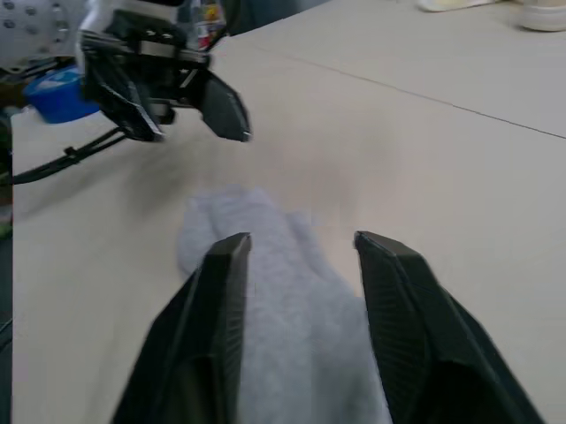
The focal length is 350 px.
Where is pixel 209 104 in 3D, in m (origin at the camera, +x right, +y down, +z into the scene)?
(-0.050, -0.070, 0.233)

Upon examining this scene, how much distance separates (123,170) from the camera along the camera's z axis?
1.186 ft

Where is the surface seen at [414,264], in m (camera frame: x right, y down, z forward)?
(0.027, 0.011, 0.073)

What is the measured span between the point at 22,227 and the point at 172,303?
0.340m

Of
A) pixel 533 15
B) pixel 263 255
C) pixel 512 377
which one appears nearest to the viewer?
pixel 512 377

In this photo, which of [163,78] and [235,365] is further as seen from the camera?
[163,78]

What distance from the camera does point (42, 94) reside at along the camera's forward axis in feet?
1.674

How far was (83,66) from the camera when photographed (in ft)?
0.658

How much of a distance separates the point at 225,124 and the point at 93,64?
0.265ft

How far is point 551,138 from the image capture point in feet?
0.835

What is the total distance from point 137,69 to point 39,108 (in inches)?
16.86

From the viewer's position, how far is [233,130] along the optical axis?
214 millimetres

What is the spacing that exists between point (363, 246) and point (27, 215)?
1.188ft

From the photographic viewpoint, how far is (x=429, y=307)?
6.3 centimetres

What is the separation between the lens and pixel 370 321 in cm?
8.6

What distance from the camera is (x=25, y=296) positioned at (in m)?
0.254

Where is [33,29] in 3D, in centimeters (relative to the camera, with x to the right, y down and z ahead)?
(-18.0, -13.0, 24.9)

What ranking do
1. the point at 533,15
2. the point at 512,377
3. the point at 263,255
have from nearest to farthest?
1. the point at 512,377
2. the point at 263,255
3. the point at 533,15

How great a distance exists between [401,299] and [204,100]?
0.208 metres

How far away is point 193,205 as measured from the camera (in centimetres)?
28.3

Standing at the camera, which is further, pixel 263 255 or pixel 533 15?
pixel 533 15

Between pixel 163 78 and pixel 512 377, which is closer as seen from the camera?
pixel 512 377
